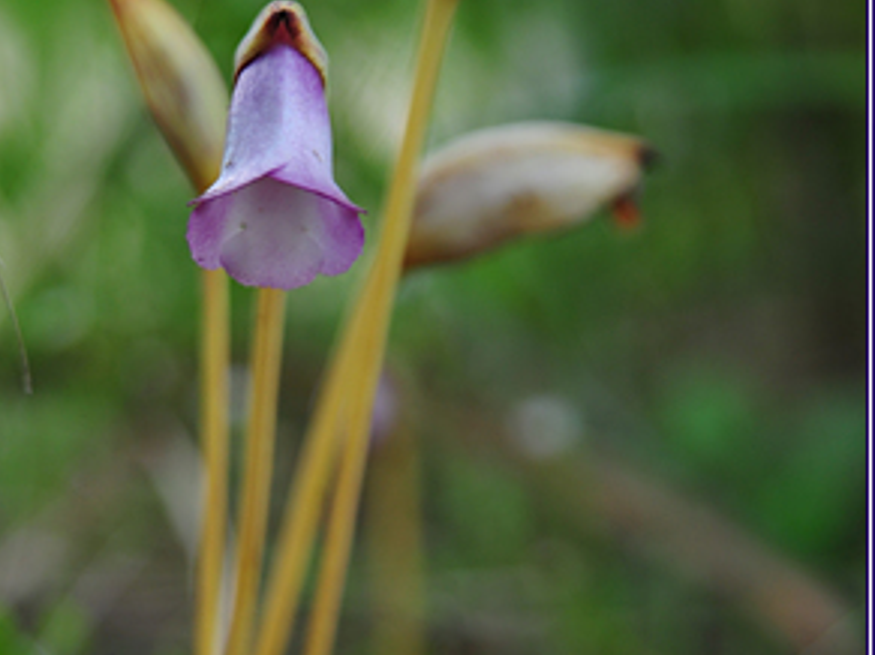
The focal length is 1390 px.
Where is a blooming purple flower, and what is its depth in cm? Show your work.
Position in the image: (278, 166)
Edge pixels: (275, 286), (281, 1)
Span in pixels = √((281 − 275)² + (286 − 1)²) = 285 px
True span ≈ 3.1 cm
Depth = focal length × true span / span in pixels = 1390 × 3.1 / 285 = 15.1 cm
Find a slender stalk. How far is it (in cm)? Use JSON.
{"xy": [338, 539], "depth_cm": 18.4}
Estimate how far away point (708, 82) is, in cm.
31.4
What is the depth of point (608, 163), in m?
0.196
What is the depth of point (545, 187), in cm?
19.3
